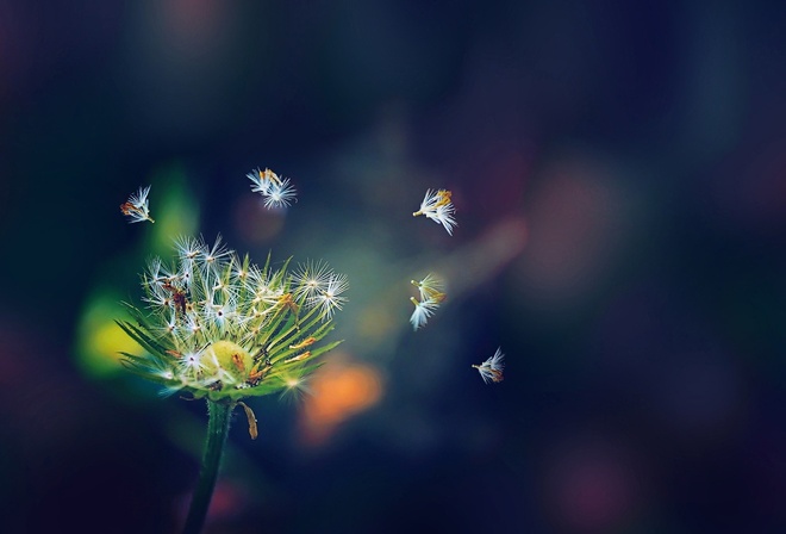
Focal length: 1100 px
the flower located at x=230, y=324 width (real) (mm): 32
